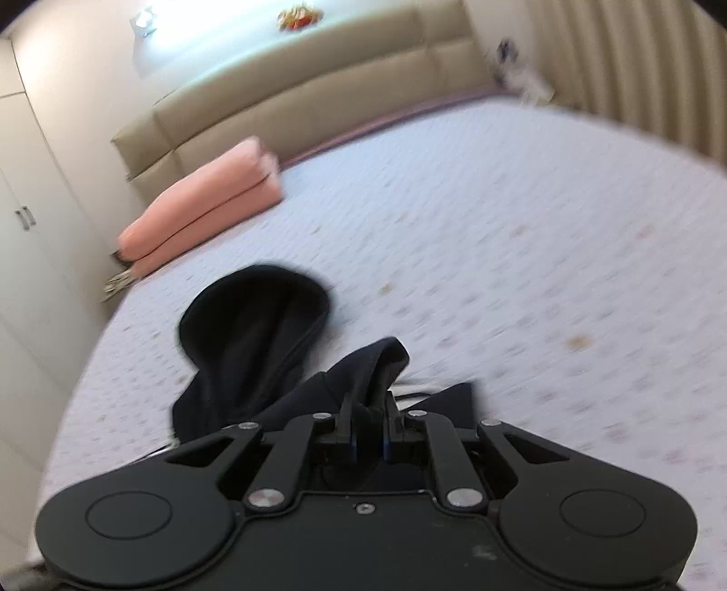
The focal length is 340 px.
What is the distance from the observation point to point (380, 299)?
45.3cm

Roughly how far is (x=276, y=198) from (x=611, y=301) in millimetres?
930

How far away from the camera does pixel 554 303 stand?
33.8 centimetres

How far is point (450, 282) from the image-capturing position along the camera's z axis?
427 millimetres

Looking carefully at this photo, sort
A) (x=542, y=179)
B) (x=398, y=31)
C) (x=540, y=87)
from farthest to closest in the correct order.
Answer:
(x=540, y=87) → (x=398, y=31) → (x=542, y=179)

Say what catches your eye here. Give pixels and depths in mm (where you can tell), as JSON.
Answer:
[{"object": "hood", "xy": [254, 318], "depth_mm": 444}, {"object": "hoodie fabric", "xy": [377, 363]}]

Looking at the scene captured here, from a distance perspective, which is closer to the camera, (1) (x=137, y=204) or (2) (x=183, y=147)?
(2) (x=183, y=147)

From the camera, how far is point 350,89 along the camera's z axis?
4.226 feet

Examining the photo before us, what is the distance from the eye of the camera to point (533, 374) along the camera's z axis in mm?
287

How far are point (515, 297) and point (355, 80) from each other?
1412mm

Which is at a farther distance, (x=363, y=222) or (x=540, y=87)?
(x=540, y=87)

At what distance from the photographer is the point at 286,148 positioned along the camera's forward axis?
137.2 cm

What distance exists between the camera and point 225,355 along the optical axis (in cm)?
42.5

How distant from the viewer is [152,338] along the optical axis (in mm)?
634

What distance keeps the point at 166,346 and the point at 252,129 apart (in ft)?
3.86

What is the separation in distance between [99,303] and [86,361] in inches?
14.99

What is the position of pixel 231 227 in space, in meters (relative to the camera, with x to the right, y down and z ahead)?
(-0.424, -0.290, 0.983)

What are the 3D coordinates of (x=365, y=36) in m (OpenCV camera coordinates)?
(-0.005, -1.311, 1.168)
